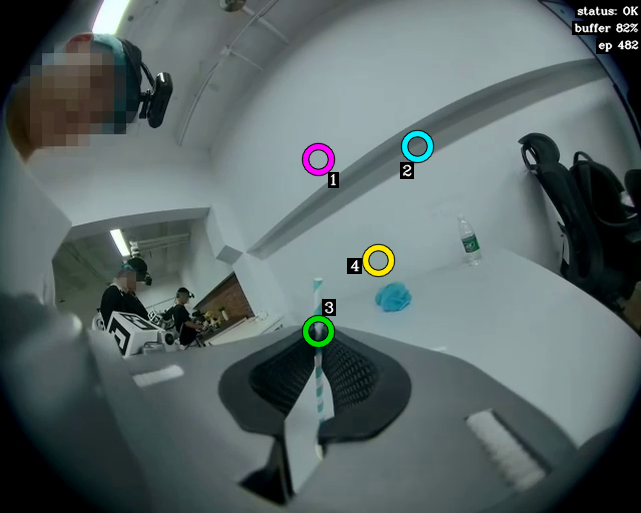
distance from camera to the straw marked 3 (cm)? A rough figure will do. The straw marked 3 sits about 10 cm away.
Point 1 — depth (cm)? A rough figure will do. The camera is 88 cm from point 1.
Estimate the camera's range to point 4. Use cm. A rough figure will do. Estimated at 98 cm.
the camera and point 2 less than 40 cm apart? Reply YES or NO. NO
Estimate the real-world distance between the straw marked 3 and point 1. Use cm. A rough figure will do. ~102 cm
